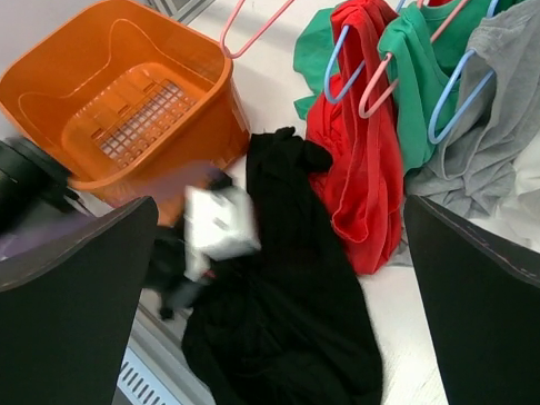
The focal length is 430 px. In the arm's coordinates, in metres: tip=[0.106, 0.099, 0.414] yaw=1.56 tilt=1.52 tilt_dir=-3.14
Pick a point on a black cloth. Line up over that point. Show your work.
Black cloth: pixel (279, 342)
Spot straight below the gripper: (368, 385)
Gap right in the image ~ -0.094 m
Gap up in the image ~ 0.047 m
Image right, in the arm's axes = (cos(yaw), sin(yaw)) = (cos(1.56), sin(1.56)) = (0.011, 1.000)
Image up, in the arm's axes = (-sin(yaw), cos(yaw)) = (-1.000, 0.011)
Move = gap right * image right + gap up * image up = -0.094 * (0.011, 1.000) + 0.047 * (-1.000, 0.011) = (-0.048, -0.093) m
New position = tip + move = (0.106, 0.099) + (-0.048, -0.093) = (0.058, 0.006) m
Distance to move = sqrt((-0.048)**2 + (-0.093)**2) = 0.105 m
Already lined up (within 0.02 m)? 0.105 >= 0.02, so no
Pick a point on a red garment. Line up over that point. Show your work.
Red garment: pixel (361, 194)
Spot straight below the gripper: (368, 385)
Gap right in the image ~ 0.020 m
Gap up in the image ~ 0.170 m
Image right, in the arm's axes = (cos(yaw), sin(yaw)) = (cos(1.56), sin(1.56)) = (0.011, 1.000)
Image up, in the arm's axes = (-sin(yaw), cos(yaw)) = (-1.000, 0.011)
Move = gap right * image right + gap up * image up = 0.020 * (0.011, 1.000) + 0.170 * (-1.000, 0.011) = (-0.170, 0.022) m
New position = tip + move = (0.106, 0.099) + (-0.170, 0.022) = (-0.064, 0.121) m
Distance to move = sqrt((-0.170)**2 + 0.022**2) = 0.171 m
Already lined up (within 0.02 m)? 0.171 >= 0.02, so no
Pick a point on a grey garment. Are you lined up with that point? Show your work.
Grey garment: pixel (537, 47)
Spot straight below the gripper: (368, 385)
Gap right in the image ~ 0.182 m
Gap up in the image ~ 0.211 m
Image right, in the arm's axes = (cos(yaw), sin(yaw)) = (cos(1.56), sin(1.56)) = (0.011, 1.000)
Image up, in the arm's axes = (-sin(yaw), cos(yaw)) = (-1.000, 0.011)
Move = gap right * image right + gap up * image up = 0.182 * (0.011, 1.000) + 0.211 * (-1.000, 0.011) = (-0.209, 0.184) m
New position = tip + move = (0.106, 0.099) + (-0.209, 0.184) = (-0.103, 0.283) m
Distance to move = sqrt((-0.209)**2 + 0.184**2) = 0.278 m
Lined up (within 0.02 m)? 0.278 >= 0.02, so no
